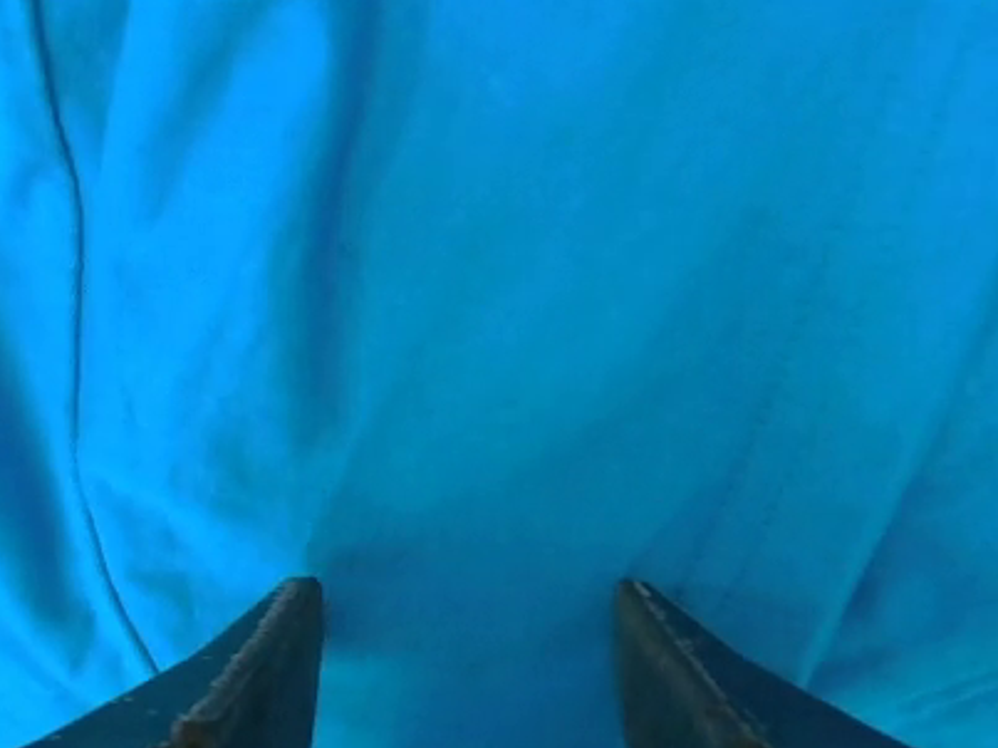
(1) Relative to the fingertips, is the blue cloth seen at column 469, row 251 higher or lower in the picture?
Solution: higher
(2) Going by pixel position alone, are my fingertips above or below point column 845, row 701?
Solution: above
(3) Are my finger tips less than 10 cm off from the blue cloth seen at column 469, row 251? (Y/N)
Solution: Y
